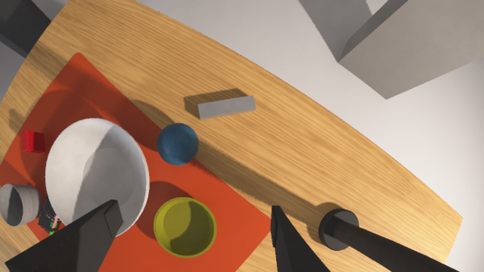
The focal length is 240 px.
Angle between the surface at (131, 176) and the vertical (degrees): 88
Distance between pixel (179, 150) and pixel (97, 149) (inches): 7.6
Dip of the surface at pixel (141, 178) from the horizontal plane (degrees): 42
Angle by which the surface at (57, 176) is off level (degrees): 67
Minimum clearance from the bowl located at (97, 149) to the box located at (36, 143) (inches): 2.9
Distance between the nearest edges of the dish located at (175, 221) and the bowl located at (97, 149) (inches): 1.1
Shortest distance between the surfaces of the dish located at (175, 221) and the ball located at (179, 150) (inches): 2.2
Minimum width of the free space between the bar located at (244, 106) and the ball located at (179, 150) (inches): 1.1
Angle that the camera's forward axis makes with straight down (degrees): 10
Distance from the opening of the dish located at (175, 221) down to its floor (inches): 1.1
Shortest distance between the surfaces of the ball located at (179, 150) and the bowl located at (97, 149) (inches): 1.0
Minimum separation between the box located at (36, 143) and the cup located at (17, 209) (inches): 2.9
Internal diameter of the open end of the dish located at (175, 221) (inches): 4.2
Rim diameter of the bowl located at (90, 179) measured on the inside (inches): 8.1
